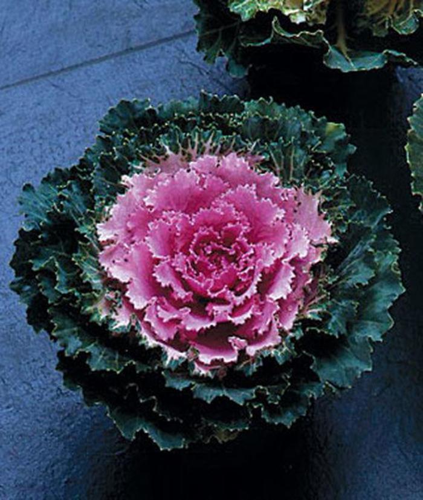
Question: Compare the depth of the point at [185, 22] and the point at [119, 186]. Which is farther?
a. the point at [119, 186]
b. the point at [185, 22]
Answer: b

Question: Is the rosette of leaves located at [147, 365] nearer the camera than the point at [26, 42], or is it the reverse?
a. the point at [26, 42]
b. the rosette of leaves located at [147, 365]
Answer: b

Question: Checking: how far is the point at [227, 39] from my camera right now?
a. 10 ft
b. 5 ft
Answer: b

